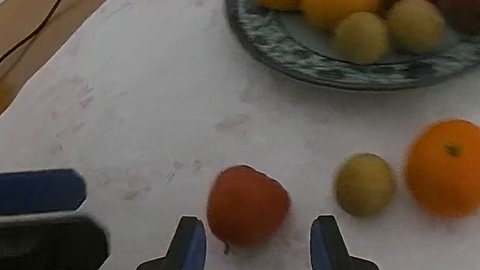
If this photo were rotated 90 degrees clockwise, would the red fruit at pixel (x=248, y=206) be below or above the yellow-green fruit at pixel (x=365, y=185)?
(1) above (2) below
(1)
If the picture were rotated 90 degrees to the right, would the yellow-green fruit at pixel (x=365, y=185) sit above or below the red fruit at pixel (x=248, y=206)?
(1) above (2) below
(2)
